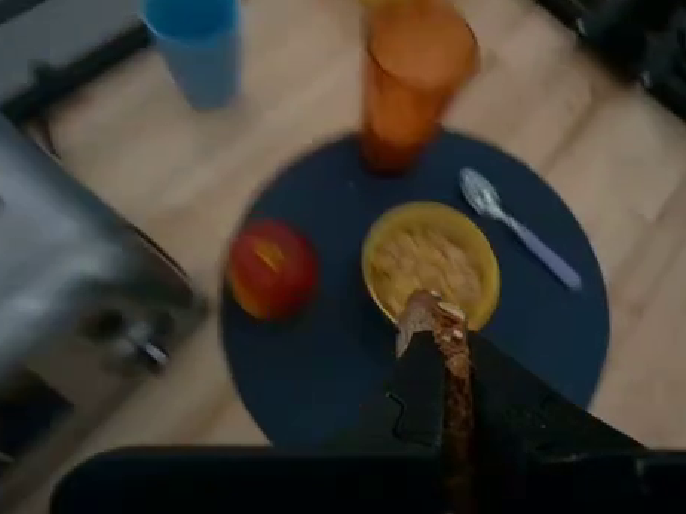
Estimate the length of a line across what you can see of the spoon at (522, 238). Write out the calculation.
Actual size ≈ 17.0 cm
Edges: (460, 173), (572, 289)
Size in pixels = √((572 − 460)² + (289 − 173)²) = 161 px
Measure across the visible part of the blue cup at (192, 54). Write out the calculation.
Actual size ≈ 6.3 cm
Edges: (162, 54), (239, 54)
Size in pixels = 239 − 162 = 77 px
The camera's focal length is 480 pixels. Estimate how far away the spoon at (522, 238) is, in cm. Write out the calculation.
Distance from the camera = focal length × actual size ÷ size in pixels = 480 × 17.0 ÷ 161 = 50.7 cm
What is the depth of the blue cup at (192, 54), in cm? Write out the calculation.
Distance from the camera = focal length × actual size ÷ size in pixels = 480 × 6.3 ÷ 77 = 39.3 cm
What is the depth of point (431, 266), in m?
0.43
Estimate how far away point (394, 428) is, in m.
0.06
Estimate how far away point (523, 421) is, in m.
0.07
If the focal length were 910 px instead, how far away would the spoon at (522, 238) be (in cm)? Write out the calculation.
Distance from the camera = focal length × actual size ÷ size in pixels = 910 × 17.0 ÷ 161 = 96.1 cm
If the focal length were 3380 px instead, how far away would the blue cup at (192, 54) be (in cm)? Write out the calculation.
Distance from the camera = focal length × actual size ÷ size in pixels = 3380 × 6.3 ÷ 77 = 276.5 cm
